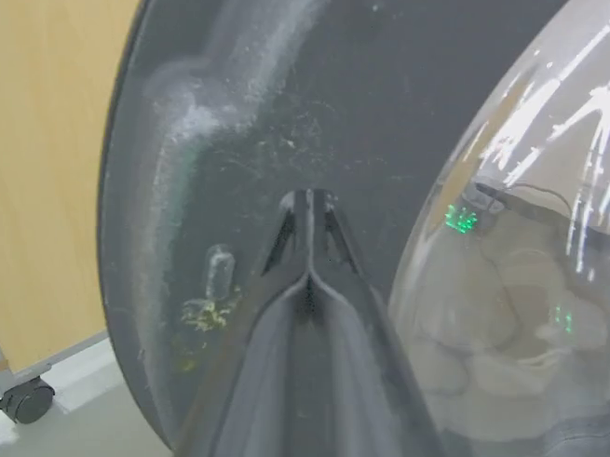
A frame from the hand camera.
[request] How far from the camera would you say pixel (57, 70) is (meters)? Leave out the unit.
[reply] 0.525
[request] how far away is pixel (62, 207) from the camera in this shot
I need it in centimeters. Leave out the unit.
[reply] 59.2
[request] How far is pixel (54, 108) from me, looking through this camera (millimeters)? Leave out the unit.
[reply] 542
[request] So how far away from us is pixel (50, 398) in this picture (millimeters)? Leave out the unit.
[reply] 722
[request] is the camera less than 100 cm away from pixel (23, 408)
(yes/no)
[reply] yes
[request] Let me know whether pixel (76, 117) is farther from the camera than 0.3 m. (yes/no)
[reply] yes
